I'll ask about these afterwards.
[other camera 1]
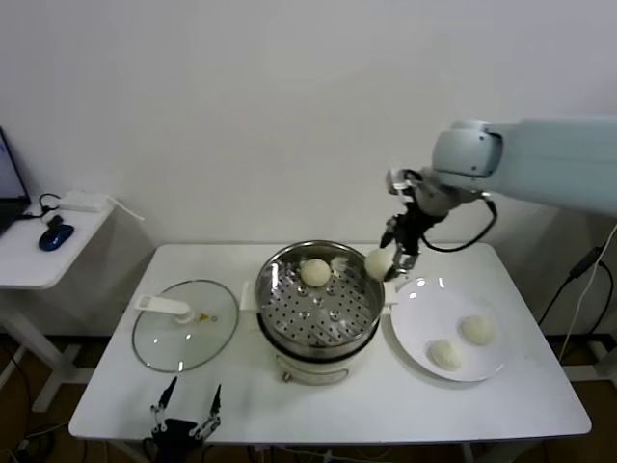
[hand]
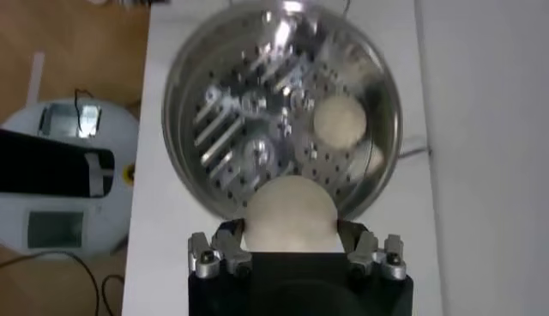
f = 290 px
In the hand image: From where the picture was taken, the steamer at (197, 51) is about 346 millimetres away.
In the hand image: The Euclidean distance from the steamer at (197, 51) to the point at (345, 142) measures 223 millimetres.
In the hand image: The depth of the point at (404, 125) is 587 millimetres.
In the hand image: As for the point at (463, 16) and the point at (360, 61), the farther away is the point at (463, 16).
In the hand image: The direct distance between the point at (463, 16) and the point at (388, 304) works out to 609 millimetres.
